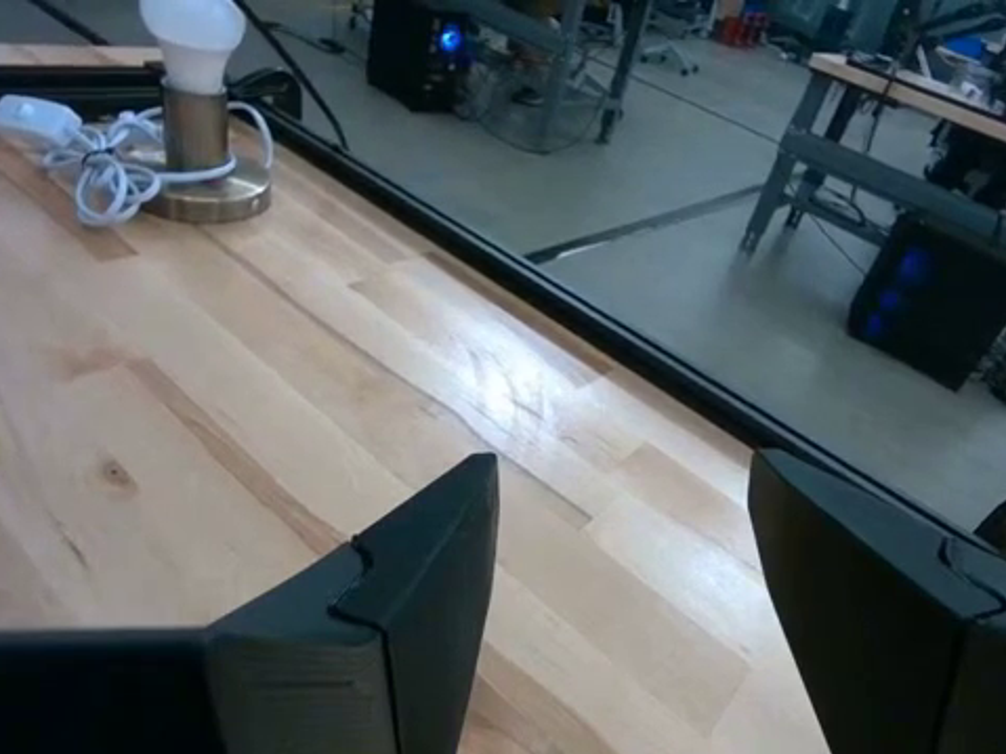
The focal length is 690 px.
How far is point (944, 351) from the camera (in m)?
2.442
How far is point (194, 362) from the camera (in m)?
0.354
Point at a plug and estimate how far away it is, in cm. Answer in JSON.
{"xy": [34, 122], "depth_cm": 44.5}
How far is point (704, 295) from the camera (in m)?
2.574
